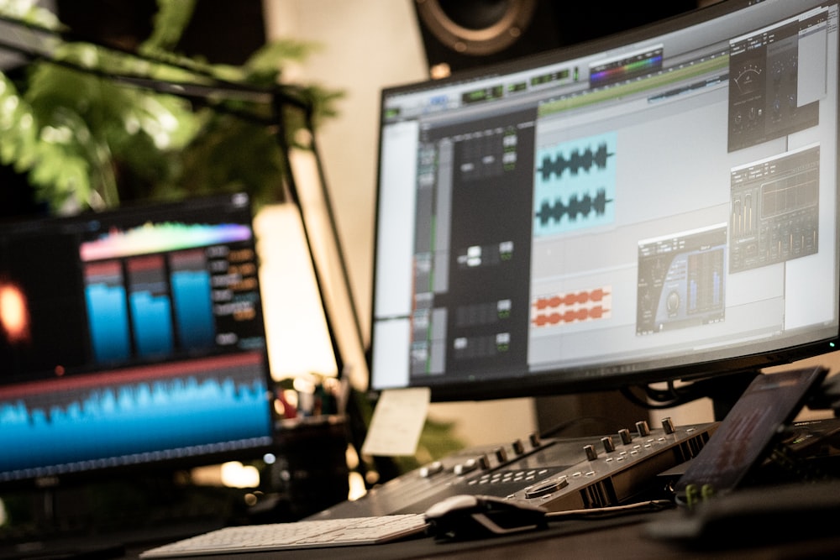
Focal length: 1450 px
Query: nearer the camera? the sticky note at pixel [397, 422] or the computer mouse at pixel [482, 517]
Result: The computer mouse.
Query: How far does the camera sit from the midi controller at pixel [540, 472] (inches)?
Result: 53.0 in.
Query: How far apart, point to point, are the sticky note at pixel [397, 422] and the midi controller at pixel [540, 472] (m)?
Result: 0.273 m.
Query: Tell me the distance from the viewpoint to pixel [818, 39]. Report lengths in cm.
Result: 132.5 cm.
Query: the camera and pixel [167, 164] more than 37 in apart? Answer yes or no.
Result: Yes.
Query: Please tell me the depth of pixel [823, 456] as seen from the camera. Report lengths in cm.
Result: 120.6 cm.
